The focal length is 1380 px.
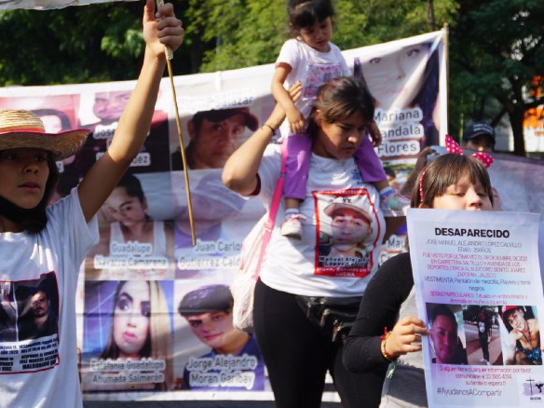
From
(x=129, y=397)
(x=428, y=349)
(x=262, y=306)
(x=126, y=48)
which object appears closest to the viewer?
(x=428, y=349)

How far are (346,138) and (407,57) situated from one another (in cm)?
359

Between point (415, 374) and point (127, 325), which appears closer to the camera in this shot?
point (415, 374)

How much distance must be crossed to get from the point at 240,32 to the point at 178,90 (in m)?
12.8

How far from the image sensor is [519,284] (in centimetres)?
372

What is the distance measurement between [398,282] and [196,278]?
15.9ft

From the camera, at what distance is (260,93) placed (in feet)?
28.6

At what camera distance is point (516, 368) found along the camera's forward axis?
12.0 ft

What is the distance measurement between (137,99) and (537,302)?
3.96 feet

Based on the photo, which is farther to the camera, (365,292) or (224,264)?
(224,264)

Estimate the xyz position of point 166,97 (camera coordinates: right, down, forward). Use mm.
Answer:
(-673, -679, 8726)

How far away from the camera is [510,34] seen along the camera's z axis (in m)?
36.6

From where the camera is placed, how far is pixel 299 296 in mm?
5266

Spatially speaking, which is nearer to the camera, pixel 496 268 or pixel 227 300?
pixel 496 268

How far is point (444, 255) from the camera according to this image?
370 cm

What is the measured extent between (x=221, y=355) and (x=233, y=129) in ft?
4.64

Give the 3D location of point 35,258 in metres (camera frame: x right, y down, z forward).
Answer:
(-0.60, 0.14, 3.51)

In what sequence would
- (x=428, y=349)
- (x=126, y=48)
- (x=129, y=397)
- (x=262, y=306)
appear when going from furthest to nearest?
(x=126, y=48), (x=129, y=397), (x=262, y=306), (x=428, y=349)

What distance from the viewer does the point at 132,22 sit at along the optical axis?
23044 mm

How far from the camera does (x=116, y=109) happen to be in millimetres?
8689

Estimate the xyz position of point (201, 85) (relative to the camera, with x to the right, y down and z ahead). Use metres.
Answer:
(-0.45, -0.76, 8.74)

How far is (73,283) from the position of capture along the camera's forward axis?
365cm

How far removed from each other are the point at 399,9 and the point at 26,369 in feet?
80.4
